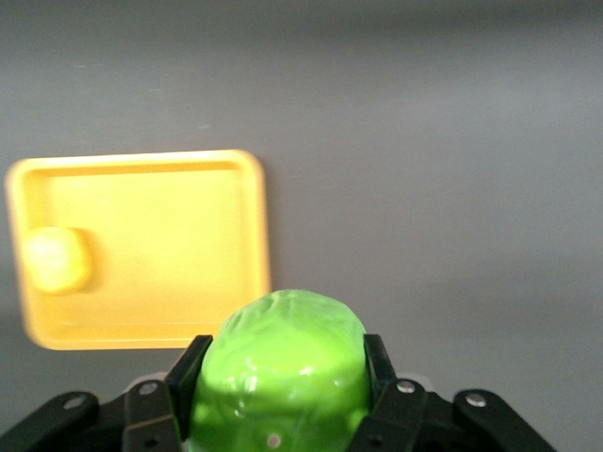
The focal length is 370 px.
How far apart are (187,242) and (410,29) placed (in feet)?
1.33

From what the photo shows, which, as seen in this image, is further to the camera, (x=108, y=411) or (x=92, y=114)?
(x=92, y=114)

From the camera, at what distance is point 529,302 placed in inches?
19.85

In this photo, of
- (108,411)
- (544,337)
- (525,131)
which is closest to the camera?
(108,411)

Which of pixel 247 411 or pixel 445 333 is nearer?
pixel 247 411

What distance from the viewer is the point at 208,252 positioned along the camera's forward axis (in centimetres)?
50.0

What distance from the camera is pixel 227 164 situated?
47.5 cm

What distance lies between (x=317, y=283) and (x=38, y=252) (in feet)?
1.16

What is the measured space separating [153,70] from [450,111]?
0.39 meters

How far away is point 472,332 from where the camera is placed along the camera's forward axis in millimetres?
511

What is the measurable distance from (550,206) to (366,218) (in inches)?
9.77

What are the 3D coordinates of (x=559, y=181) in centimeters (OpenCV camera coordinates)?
(34.1, -6.2, 48.3)

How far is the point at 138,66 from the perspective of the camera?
1.549ft

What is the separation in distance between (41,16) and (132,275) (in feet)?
1.16

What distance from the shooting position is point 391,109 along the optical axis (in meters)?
0.47

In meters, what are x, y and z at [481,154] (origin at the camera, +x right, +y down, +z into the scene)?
(0.236, -0.096, 0.480)

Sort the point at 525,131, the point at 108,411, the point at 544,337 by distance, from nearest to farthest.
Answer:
the point at 108,411, the point at 525,131, the point at 544,337

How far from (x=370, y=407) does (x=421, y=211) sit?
1.286 ft

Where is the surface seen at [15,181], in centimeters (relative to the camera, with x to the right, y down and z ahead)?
(-36.7, -5.9, 45.9)

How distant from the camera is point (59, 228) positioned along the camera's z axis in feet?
1.51

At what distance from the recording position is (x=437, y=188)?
487 mm

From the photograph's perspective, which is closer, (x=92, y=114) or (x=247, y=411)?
(x=247, y=411)

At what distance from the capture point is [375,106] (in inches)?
18.69
